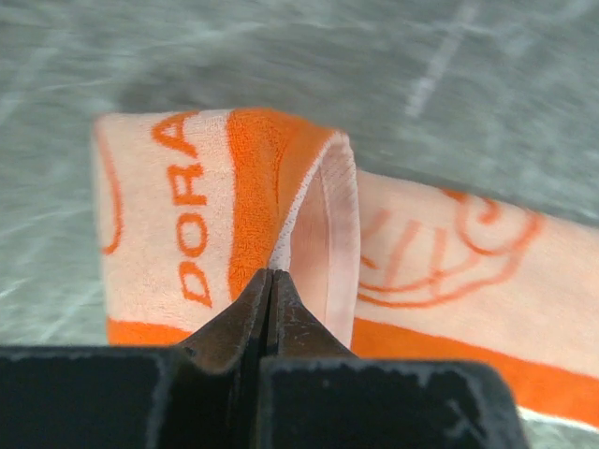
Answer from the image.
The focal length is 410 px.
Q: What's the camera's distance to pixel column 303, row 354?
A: I'd say 73 mm.
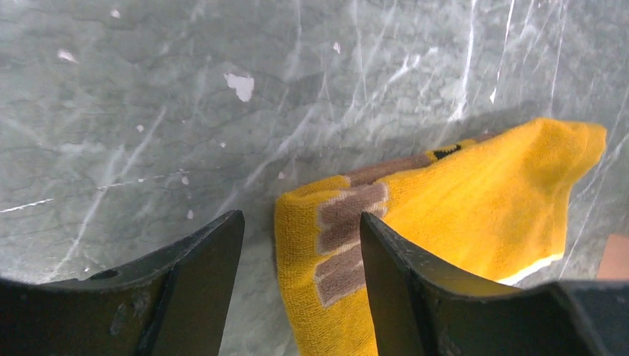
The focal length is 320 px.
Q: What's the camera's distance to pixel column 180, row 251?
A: I'd say 94 mm.
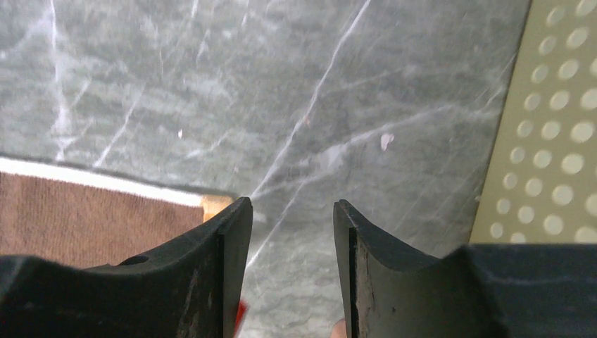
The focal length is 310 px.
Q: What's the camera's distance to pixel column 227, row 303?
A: I'd say 104 mm.
